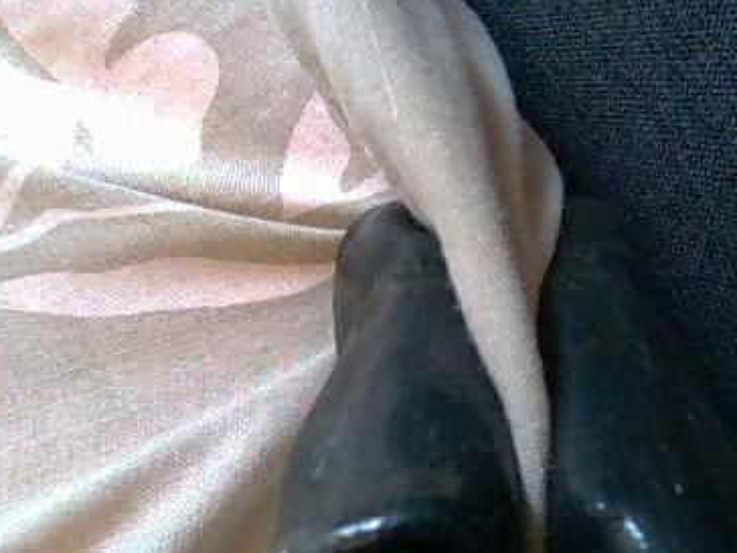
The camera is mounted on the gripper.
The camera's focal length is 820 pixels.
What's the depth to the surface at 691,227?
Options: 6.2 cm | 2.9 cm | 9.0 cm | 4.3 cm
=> 9.0 cm
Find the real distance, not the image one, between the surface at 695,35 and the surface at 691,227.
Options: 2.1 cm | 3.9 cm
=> 2.1 cm
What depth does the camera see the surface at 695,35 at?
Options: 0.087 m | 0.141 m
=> 0.087 m
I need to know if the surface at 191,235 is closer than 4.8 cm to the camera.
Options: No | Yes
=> No
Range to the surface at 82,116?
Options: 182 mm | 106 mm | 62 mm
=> 106 mm
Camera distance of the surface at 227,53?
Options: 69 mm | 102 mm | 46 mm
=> 102 mm
